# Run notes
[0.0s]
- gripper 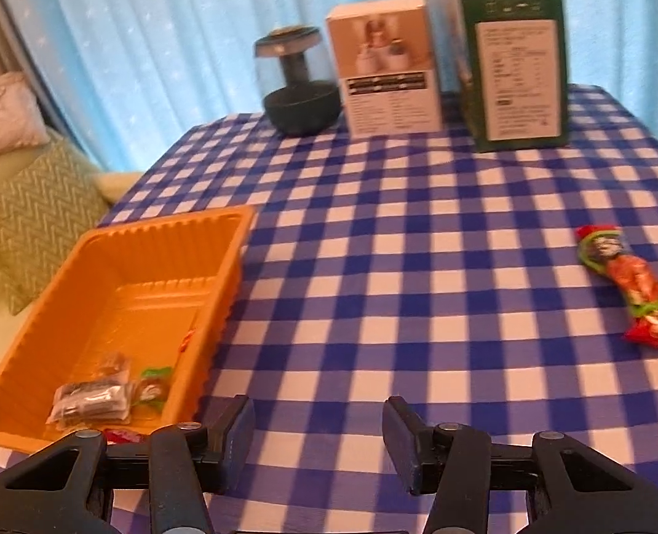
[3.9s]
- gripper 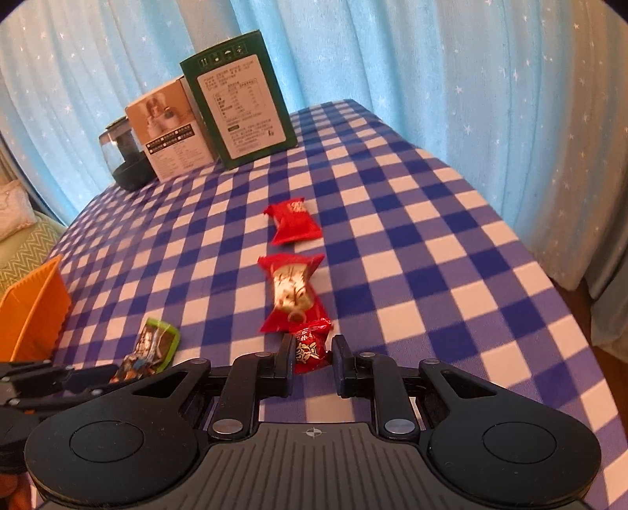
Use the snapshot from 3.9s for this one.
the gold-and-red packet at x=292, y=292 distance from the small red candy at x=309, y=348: 7 cm.
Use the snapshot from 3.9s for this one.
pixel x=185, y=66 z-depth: 33 cm.
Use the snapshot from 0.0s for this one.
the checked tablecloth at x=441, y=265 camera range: 42 cm.
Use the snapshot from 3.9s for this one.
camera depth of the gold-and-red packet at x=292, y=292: 20 cm.
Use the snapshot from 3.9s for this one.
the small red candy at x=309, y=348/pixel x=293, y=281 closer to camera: The small red candy at x=309, y=348.
